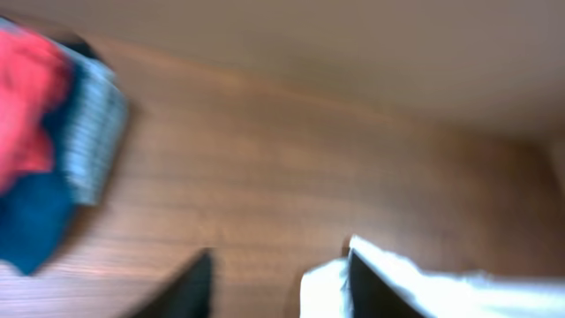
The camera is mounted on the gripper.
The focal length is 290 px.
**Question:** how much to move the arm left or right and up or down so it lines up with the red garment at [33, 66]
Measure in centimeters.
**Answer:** Left 26.8 cm, up 2.8 cm.

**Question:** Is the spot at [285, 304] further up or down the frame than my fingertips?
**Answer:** Down.

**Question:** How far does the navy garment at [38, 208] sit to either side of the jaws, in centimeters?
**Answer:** Left 27.8 cm.

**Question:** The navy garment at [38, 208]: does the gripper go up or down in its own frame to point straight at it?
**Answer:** Down.

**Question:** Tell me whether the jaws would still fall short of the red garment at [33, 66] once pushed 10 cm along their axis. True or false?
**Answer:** True.

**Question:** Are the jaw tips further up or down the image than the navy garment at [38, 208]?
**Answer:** Down.

